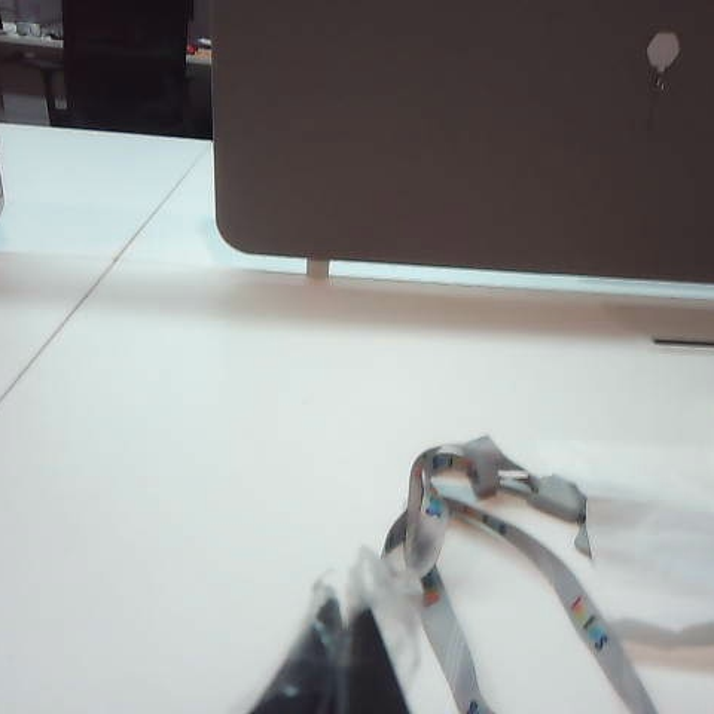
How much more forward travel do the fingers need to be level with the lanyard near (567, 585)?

In the gripper's forward direction, the gap from the tips to the lanyard near (567, 585) measures 168 mm.

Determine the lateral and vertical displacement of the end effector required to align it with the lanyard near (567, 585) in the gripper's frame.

The sideways and vertical offset from the gripper's axis to the lanyard near (567, 585) is 83 mm right and 174 mm down.

